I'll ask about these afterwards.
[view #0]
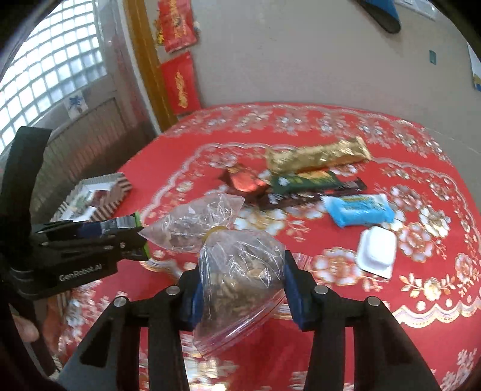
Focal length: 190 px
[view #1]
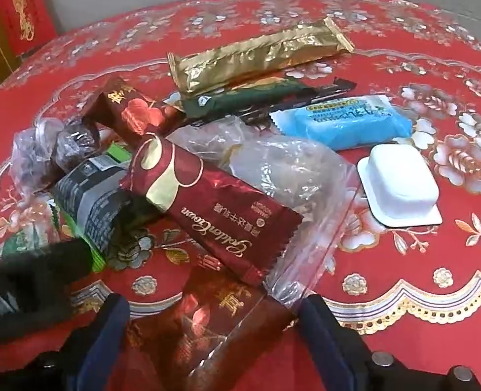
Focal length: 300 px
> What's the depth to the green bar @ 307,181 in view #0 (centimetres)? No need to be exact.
~22 cm.
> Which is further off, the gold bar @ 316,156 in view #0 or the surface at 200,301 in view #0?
The gold bar @ 316,156 in view #0.
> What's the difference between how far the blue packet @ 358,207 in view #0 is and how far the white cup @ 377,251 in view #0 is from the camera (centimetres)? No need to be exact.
~3 cm.
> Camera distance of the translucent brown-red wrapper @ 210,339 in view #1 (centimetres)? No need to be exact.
~10 cm.
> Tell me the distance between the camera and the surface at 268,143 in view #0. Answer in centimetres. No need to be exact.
~34 cm.
